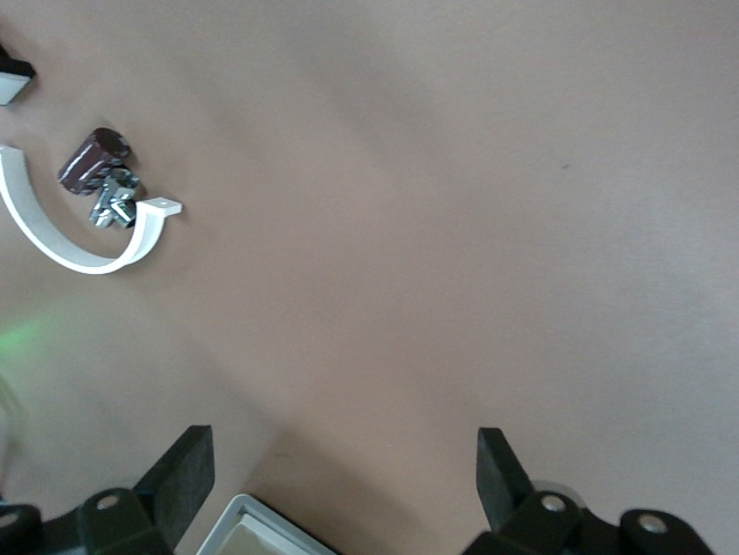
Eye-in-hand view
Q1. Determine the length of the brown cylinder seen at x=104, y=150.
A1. 0.065m

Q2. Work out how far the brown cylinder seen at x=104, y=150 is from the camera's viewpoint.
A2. 0.356m

